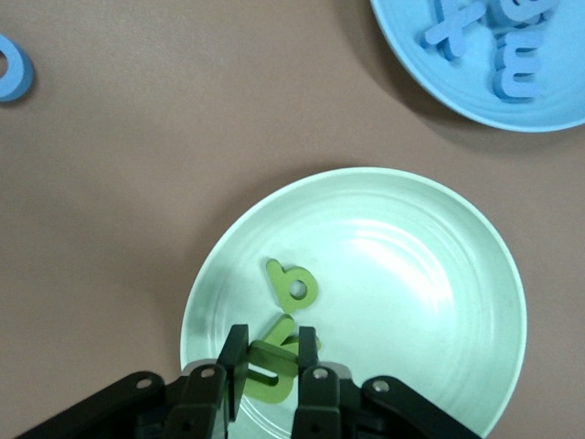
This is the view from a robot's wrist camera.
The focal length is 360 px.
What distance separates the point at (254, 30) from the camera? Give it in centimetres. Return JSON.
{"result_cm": 19.5}
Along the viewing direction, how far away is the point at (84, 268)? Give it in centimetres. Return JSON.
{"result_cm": 19.9}
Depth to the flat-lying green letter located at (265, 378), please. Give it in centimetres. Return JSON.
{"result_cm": 15.3}
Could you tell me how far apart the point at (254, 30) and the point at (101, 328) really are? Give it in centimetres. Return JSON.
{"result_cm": 19.1}
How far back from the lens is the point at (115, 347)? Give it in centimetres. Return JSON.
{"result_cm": 20.7}
